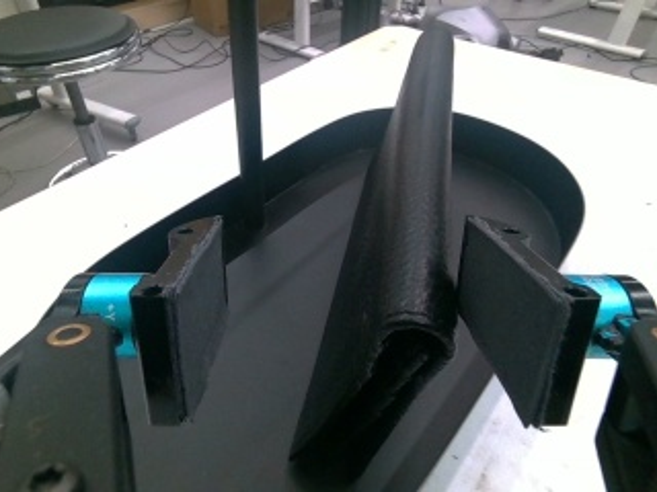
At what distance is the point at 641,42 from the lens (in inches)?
90.08

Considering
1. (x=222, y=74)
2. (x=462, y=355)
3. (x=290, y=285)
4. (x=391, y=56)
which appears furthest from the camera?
(x=222, y=74)

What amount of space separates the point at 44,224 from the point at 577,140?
37.3 centimetres

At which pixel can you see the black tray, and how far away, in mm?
(528,173), 278 mm

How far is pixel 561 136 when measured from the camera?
13.46 inches

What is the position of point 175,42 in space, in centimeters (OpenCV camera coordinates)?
(-78.9, -105.2, 224.2)

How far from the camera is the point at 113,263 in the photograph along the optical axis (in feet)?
0.634

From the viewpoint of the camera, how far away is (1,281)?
222 mm

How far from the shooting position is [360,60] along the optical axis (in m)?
0.468

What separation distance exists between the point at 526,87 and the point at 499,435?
1.107 feet

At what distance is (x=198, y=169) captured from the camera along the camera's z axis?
325 millimetres

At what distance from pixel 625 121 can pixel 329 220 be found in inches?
10.62

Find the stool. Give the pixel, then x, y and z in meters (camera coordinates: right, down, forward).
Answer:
(56, 37), at (-0.510, -0.391, 0.801)

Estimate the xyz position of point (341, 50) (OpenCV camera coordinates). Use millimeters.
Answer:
(14, -221, 502)

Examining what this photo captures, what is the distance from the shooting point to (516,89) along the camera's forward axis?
40.1 centimetres

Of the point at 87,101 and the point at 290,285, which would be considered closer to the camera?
the point at 290,285

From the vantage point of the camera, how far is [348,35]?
1.215 meters

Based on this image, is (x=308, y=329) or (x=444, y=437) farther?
(x=308, y=329)

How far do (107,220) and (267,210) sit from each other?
10.6cm
